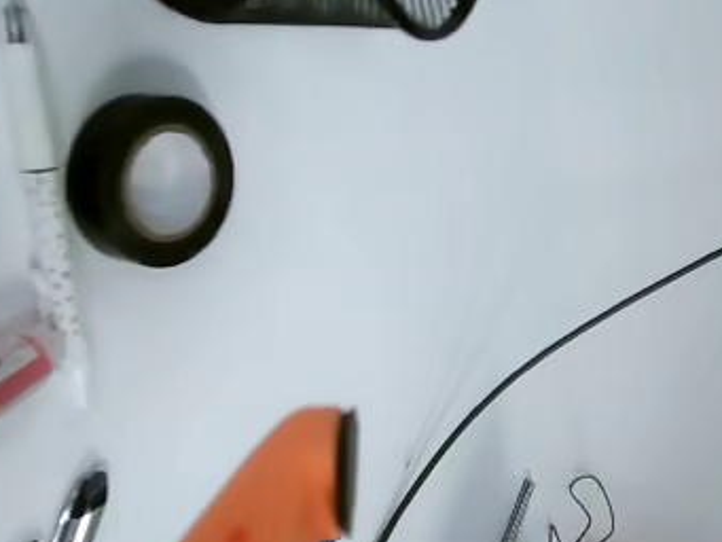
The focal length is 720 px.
**Question:** Tell me the distance between point 356,278 and point 517,314. Use m.
**Answer:** 0.272m

**Question:** Locate a tan core with one point. (Use "N/A" if it's out of view.)
**Answer:** 149,178

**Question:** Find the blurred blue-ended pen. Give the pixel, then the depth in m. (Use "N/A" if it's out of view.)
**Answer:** N/A

**Question:** Range to the white pen at 41,183 in m? (Use "N/A" if it's out of view.)
**Answer:** 0.236m

